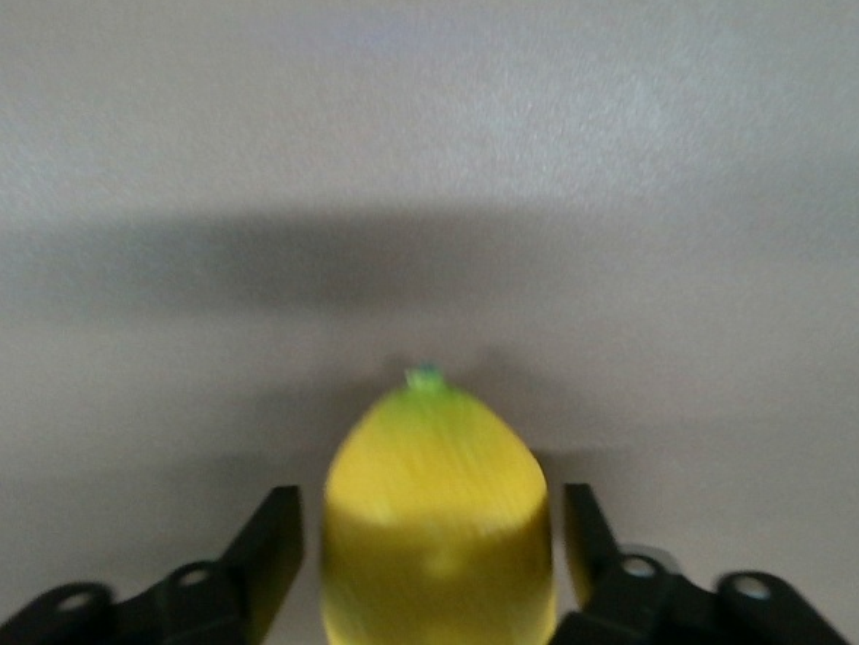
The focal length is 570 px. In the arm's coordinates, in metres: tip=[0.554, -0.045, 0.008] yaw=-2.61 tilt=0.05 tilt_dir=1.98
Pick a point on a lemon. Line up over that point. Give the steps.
Lemon: at (435, 542)
Spot straight below the gripper: (433, 502)
Gap right in the image ≈ 0.003 m
Gap up in the image ≈ 0.012 m, after correcting for the viewing angle (in raw pixels, the point is below the landing spot)
Image right, in the arm's axes = (cos(yaw), sin(yaw)) = (cos(-2.61), sin(-2.61)) = (-0.862, -0.507)
Image up, in the arm's axes = (-sin(yaw), cos(yaw)) = (0.507, -0.862)
Move = gap right * image right + gap up * image up = 0.003 * (-0.862, -0.507) + 0.012 * (0.507, -0.862) = (0.003, -0.012) m
New position = tip + move = (0.554, -0.045) + (0.003, -0.012) = (0.557, -0.057) m
Distance to move = sqrt(0.003^2 + (-0.012)^2) = 0.012 m
Lined up already (within 0.02 m)? 0.012 < 0.02, so yes
